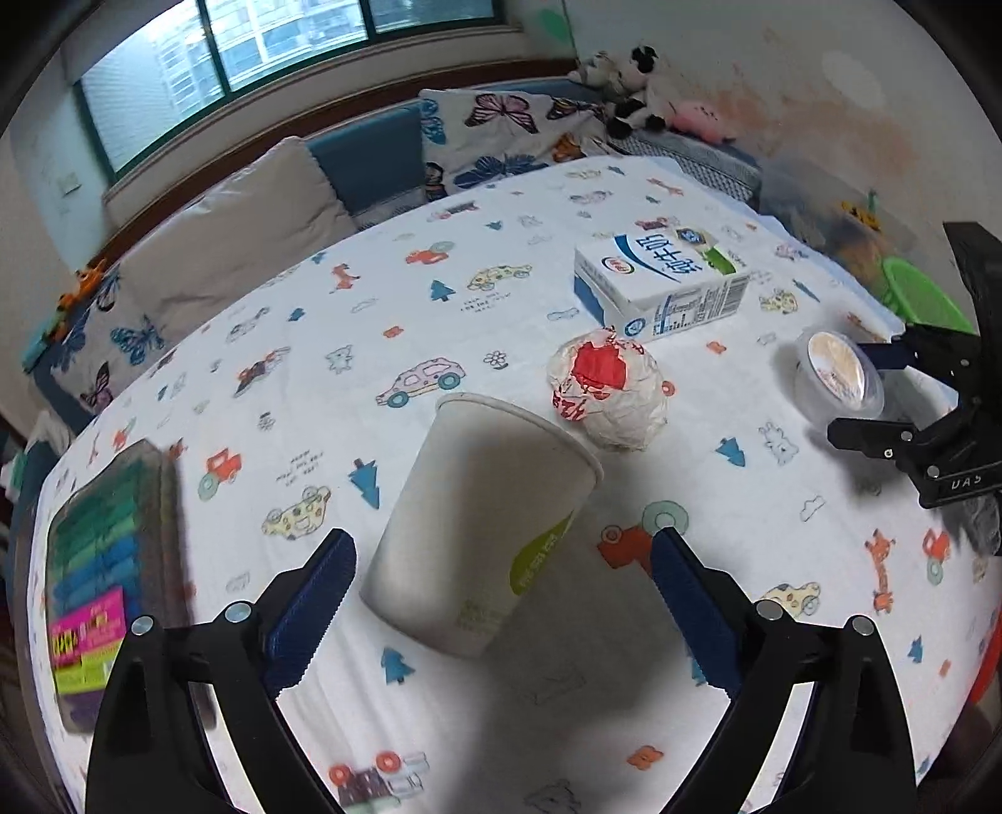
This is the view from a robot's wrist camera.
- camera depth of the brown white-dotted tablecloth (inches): can't see any brown white-dotted tablecloth
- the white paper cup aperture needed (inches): 2.2
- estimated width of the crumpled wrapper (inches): 2.5
